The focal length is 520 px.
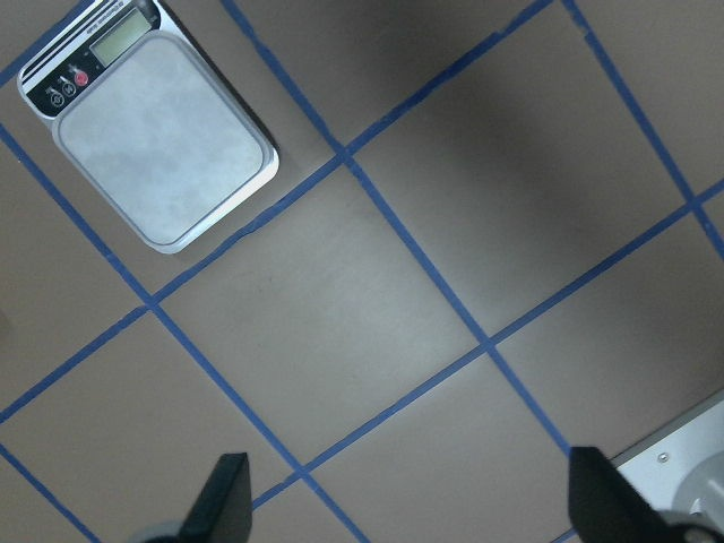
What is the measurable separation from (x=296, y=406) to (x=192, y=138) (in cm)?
28.1

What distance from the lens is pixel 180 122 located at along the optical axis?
446 millimetres

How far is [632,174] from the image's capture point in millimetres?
492

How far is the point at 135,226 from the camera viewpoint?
46.5cm

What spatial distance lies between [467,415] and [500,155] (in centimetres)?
26.5

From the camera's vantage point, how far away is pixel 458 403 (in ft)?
1.781

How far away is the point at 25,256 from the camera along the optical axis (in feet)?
1.665

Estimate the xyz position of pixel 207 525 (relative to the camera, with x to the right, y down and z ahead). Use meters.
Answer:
(-0.033, 0.054, 0.111)

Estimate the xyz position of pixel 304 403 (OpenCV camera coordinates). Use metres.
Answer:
(-0.062, 0.134, 0.542)

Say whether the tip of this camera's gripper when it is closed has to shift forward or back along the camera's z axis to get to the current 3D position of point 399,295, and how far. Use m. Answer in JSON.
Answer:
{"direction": "forward", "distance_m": 0.357}

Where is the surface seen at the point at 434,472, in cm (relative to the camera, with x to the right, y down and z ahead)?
(7.5, 21.2, 56.0)

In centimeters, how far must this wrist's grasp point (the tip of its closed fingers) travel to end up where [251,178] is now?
34.6

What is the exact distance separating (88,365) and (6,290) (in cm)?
10.8

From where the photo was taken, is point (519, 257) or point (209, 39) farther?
point (519, 257)

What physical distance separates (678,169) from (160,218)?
0.478m

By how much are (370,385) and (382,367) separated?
23 millimetres

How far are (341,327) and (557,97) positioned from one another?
11.64 inches

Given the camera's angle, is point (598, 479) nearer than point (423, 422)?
Yes

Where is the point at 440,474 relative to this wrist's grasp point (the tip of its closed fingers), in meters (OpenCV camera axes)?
(0.068, 0.157, 0.400)

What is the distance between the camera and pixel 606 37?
0.465 m

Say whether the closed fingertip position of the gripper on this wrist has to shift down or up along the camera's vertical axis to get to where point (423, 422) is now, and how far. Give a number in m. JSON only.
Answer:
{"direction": "down", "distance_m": 0.098}

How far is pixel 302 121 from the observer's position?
0.481 m

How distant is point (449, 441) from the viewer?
55.2cm

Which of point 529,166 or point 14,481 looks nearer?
point 529,166

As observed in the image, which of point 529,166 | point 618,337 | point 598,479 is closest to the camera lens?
point 598,479

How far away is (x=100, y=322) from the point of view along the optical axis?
0.522m

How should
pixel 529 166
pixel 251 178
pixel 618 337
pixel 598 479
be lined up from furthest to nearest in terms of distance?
pixel 618 337
pixel 529 166
pixel 251 178
pixel 598 479
